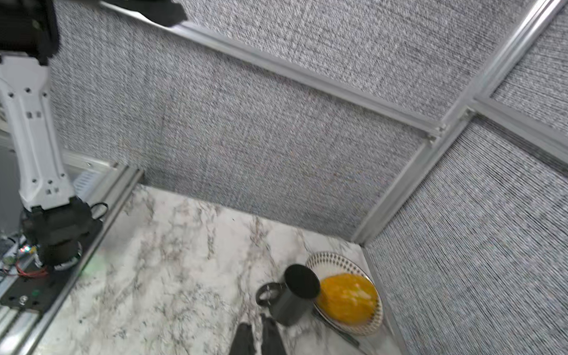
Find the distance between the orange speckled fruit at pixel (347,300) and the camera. 58.7 cm
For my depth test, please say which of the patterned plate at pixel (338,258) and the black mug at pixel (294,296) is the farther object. the patterned plate
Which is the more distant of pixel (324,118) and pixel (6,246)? pixel (324,118)
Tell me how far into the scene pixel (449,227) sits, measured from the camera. 66.6 cm
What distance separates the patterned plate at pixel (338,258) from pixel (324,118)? 35.5 cm
